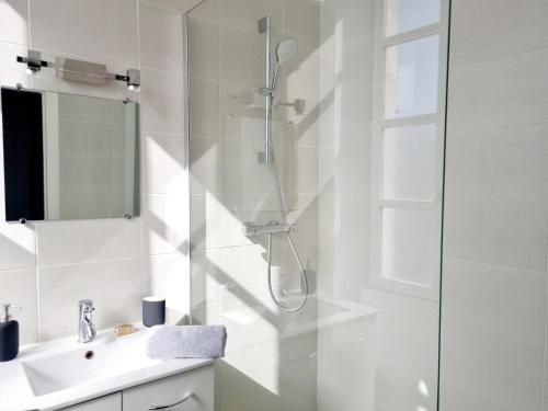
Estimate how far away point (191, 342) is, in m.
1.567
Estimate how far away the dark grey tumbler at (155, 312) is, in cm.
180.0
